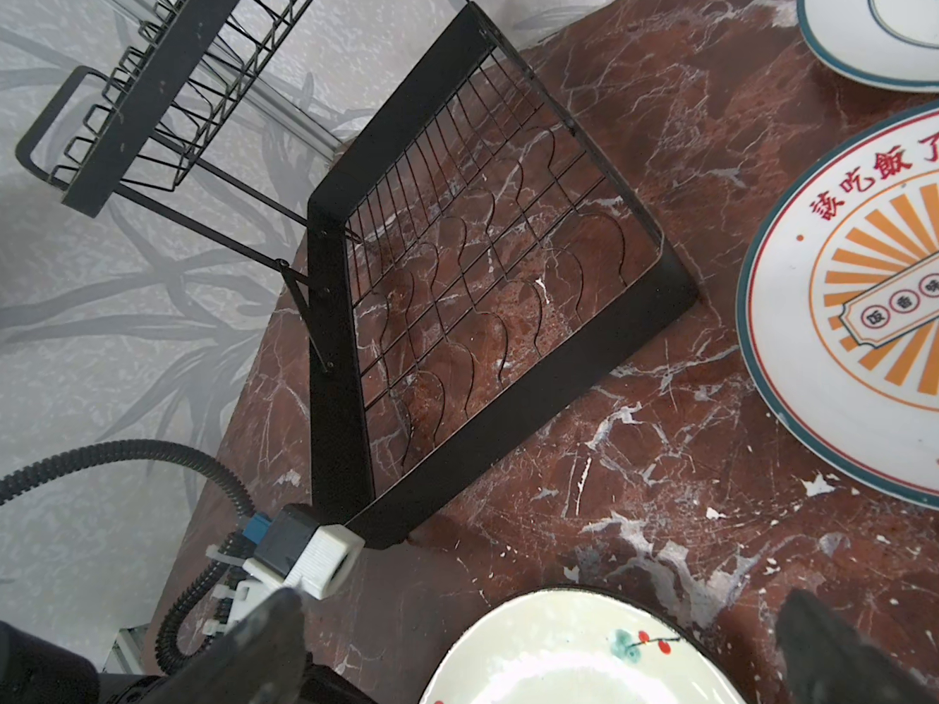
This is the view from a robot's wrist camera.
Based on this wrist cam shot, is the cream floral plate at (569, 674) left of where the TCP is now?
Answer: no
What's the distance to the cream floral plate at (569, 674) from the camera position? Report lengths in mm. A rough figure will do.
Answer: 246 mm
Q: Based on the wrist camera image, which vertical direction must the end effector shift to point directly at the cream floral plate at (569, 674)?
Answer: down
